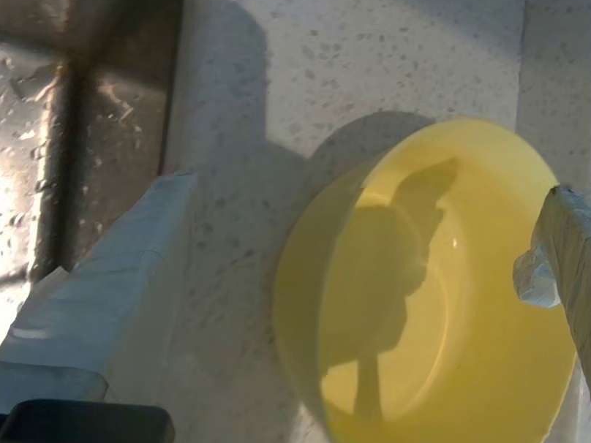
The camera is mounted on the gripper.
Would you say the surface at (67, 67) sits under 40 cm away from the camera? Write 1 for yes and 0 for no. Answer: 1
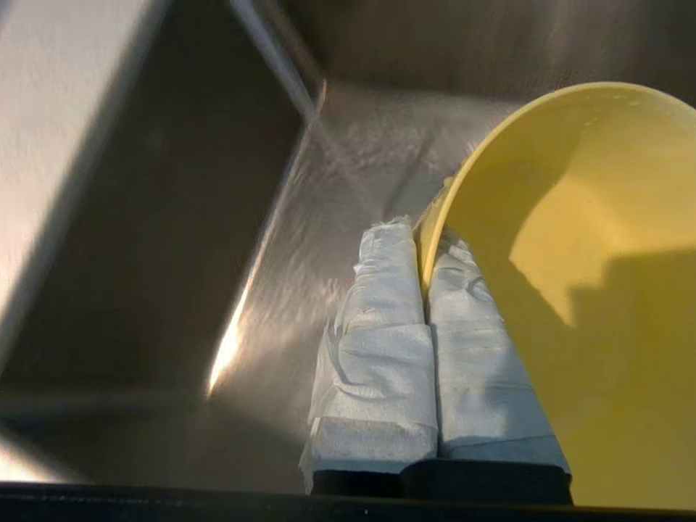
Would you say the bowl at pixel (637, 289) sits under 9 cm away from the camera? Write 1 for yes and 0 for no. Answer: 0
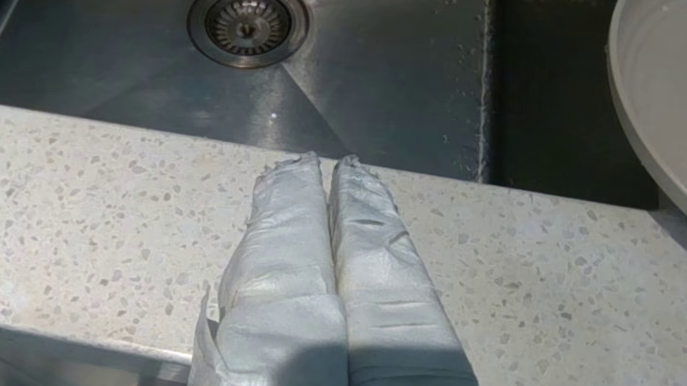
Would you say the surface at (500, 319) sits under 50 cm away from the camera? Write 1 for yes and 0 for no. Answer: 1
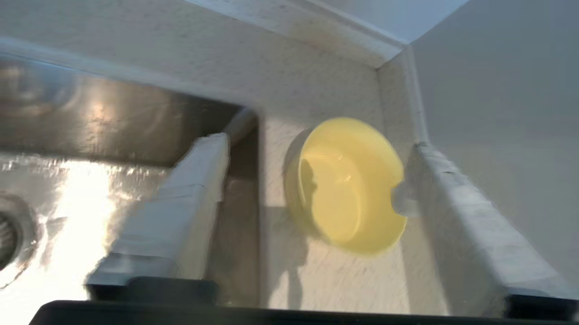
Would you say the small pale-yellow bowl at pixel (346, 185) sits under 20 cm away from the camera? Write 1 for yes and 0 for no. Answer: 0
